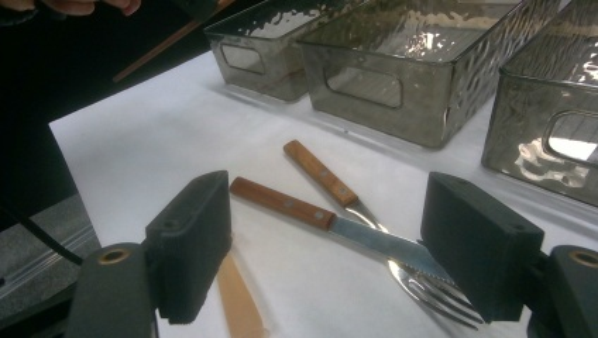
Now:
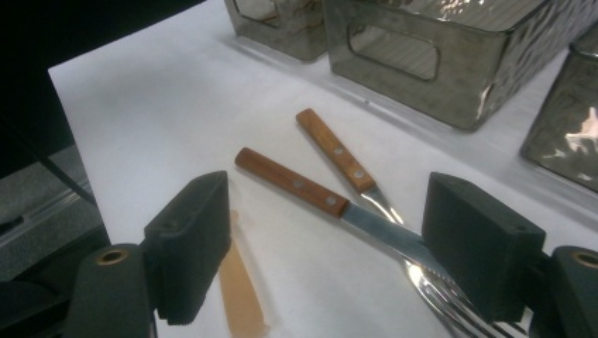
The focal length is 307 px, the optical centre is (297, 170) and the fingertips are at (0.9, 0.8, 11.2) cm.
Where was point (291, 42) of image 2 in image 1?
[275, 86]
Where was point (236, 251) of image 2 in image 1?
[235, 267]
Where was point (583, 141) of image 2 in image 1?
[529, 147]
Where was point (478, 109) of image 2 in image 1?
[442, 129]
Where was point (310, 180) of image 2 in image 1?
[299, 200]
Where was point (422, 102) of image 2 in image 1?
[394, 127]
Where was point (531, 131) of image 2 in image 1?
[486, 144]
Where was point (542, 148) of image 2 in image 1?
[499, 157]
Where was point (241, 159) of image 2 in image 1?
[235, 187]
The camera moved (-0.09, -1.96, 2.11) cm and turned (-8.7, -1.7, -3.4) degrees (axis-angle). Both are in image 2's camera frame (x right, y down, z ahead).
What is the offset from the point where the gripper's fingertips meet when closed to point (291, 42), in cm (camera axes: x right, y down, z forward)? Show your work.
Same point in image 1: (275, 86)
Lens distortion: small
With the camera's turn undone = (275, 86) rotated by (8.7, 1.7, 3.4) degrees = (290, 33)
Parallax in y = 33 - 42 = -9 px, too small to triangulate
Depth by eye ≈ 32.2 cm
Right of the camera = (x - centre x) × depth / focal length = (291 - 297) × 32.2 / 307 = -0.6 cm
Down from the camera = (y - centre y) × depth / focal length = (42 - 170) × 32.2 / 307 = -13.4 cm
From the fingertips = (right, down, depth) - fingertips = (-0.6, -13.4, 32.2) - (0.9, 0.8, 11.2) = (-1.5, -14.2, 21.0) cm
Would closing now pinch that exact spot? no
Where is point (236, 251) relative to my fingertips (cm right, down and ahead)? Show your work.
Same point in image 1: (235, 267)
Lens distortion: small
With the camera's turn undone = (235, 267) rotated by (8.7, 1.7, 3.4) degrees = (242, 214)
Parallax in y = 214 - 251 = -37 px
Pixels from centre = 214 - 170 = 44 px
Depth = (focal length × move down - pixels from centre × move ahead) / parallax = (307 × (-1.96) - 44 × 2.11) / (-37) = (-601.72 - 92.84) / (-37) = -694.56 / (-37) = 18.8 cm
Right of the camera = (x - centre x) × depth / focal length = (236 - 297) × 18.8 / 307 = -3.7 cm
Down from the camera = (y - centre y) × depth / focal length = (251 - 170) × 18.8 / 307 = 5.0 cm
From the fingertips = (right, down, depth) - fingertips = (-3.7, 5.0, 18.8) - (0.9, 0.8, 11.2) = (-4.6, 4.2, 7.6) cm
Would closing now pinch that exact spot? no
